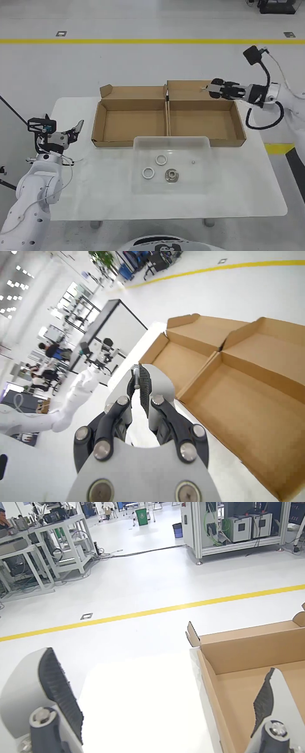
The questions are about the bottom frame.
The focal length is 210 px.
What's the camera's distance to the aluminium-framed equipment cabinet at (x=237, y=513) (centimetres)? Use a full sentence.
From the viewpoint of this photo, the aluminium-framed equipment cabinet at (x=237, y=513) is 307 centimeters away.
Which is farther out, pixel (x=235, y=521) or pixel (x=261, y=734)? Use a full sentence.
From the camera's viewpoint, the farther of pixel (x=235, y=521) and pixel (x=261, y=734) is pixel (x=235, y=521).
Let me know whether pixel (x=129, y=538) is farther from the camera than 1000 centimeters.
nope
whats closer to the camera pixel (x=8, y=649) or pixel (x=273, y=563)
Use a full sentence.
Between pixel (x=8, y=649) and pixel (x=273, y=563), the lens is nearest to pixel (x=8, y=649).
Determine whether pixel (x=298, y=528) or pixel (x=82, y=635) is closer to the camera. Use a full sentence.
Of pixel (x=298, y=528) and pixel (x=82, y=635), the one in front from the camera's view is pixel (x=82, y=635).
